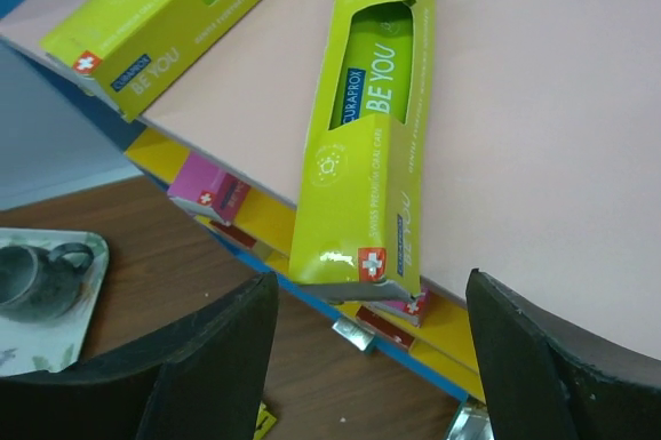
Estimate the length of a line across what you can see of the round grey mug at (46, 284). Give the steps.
True size ≈ 9.0 cm
Opposite edges: (46, 250), (46, 319)
Size in the image = 319 - 250 = 69 px
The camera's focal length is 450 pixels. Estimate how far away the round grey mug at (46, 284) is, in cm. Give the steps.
Depth = focal length * true size / size in the image = 450 * 9.0 / 69 = 58.7 cm
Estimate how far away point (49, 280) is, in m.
0.55
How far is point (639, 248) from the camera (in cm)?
17.5
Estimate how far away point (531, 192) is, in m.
0.19
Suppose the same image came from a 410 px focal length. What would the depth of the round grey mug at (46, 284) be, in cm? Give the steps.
Depth = focal length * true size / size in the image = 410 * 9.0 / 69 = 53.5 cm
